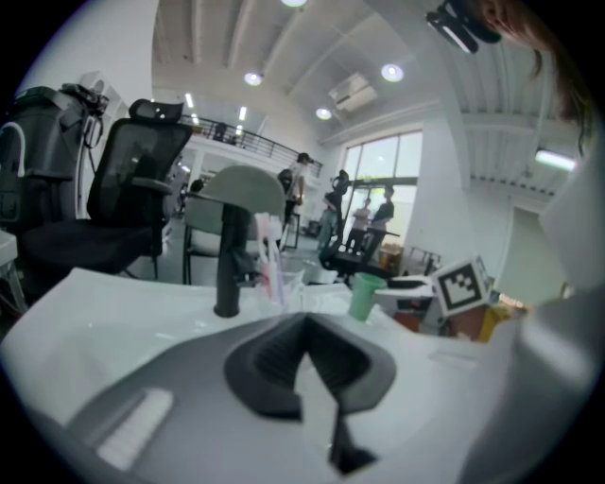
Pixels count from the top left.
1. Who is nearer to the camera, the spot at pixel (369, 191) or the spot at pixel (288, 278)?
The spot at pixel (288, 278)
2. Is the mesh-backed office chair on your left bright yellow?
No, the mesh-backed office chair is black.
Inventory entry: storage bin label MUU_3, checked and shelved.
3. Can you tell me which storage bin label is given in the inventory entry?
The storage bin label is MUU_3.
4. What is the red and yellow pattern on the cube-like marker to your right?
The pattern is black and white.
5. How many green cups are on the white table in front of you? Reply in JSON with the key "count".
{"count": 1}
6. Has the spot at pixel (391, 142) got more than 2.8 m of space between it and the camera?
Yes
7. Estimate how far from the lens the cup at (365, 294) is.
0.28 m
